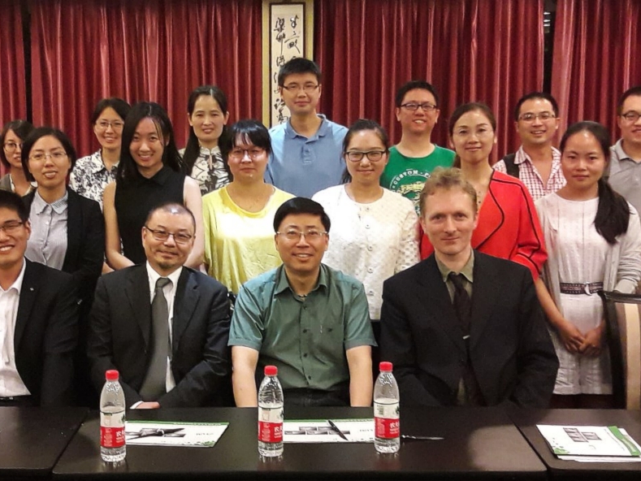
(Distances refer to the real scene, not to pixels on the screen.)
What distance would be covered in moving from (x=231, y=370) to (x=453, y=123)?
1.30 meters

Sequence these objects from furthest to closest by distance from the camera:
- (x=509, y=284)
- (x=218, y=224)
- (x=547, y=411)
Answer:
1. (x=218, y=224)
2. (x=509, y=284)
3. (x=547, y=411)

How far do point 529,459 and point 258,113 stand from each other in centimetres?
407

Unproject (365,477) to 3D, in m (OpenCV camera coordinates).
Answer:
(0.09, 0.45, 1.63)

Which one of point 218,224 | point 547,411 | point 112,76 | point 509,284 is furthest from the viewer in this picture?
point 112,76

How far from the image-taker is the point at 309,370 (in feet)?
8.05

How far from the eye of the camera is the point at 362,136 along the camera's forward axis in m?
2.84

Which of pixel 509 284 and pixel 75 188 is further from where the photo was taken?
pixel 75 188

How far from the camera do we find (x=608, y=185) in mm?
2930

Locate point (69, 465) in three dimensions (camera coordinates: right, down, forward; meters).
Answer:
(-0.50, 0.45, 1.64)

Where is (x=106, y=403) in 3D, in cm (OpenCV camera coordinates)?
(-43, 33, 167)

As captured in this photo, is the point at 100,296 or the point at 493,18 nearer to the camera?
the point at 100,296

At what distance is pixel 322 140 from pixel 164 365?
4.29ft

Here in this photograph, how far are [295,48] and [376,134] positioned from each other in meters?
2.68

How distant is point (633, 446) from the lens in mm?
1816

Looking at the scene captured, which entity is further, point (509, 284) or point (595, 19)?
point (595, 19)

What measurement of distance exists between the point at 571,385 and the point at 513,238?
517mm

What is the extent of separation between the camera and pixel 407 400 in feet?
7.80

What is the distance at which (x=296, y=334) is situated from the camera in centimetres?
247

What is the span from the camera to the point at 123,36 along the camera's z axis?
211 inches

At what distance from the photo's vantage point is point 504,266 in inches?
97.7

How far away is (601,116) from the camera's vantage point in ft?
18.4

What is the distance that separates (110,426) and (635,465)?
103 cm
